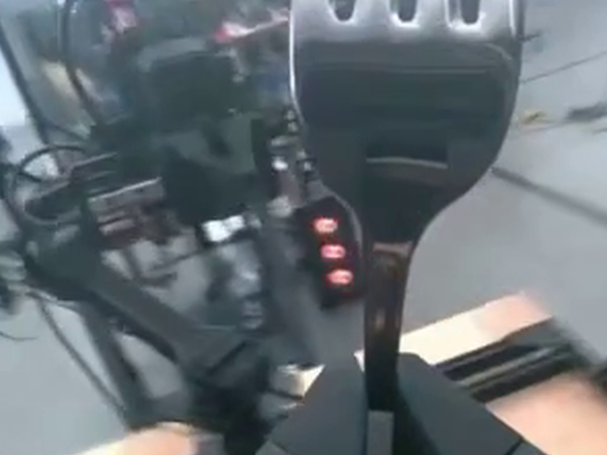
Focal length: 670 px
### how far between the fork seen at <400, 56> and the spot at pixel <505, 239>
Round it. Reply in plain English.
Measured point to point, the fork seen at <400, 56> and the spot at pixel <505, 239> are 3.2 m apart.

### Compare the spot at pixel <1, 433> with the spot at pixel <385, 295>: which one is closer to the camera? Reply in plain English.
In the depth comparison of the spot at pixel <1, 433> and the spot at pixel <385, 295>, the closer one is the spot at pixel <385, 295>.

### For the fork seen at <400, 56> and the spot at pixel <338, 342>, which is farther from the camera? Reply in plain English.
For the fork seen at <400, 56> versus the spot at pixel <338, 342>, the deeper object is the spot at pixel <338, 342>.

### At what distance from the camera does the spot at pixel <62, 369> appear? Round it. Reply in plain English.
The spot at pixel <62, 369> sits 3.0 m from the camera.

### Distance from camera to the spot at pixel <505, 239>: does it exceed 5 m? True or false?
False

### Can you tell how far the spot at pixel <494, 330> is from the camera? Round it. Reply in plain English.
The depth of the spot at pixel <494, 330> is 0.8 m.

